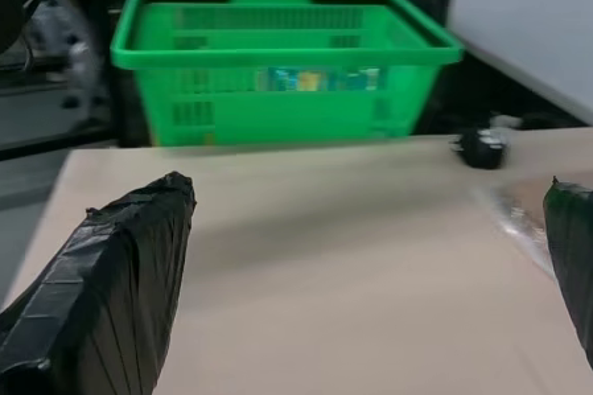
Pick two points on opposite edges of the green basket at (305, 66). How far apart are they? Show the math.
Physical span ≈ 36.9 cm
Edges: (118, 66), (439, 66)
Apparent span = 439 - 118 = 321 px
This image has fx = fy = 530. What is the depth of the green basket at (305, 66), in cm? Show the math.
Depth = focal length × physical span / apparent span = 530 × 36.9 / 321 = 60.9 cm
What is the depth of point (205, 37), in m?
0.793
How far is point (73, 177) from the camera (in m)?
0.554
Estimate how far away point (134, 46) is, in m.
0.609
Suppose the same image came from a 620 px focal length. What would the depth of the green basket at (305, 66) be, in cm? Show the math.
Depth = focal length × physical span / apparent span = 620 × 36.9 / 321 = 71.3 cm
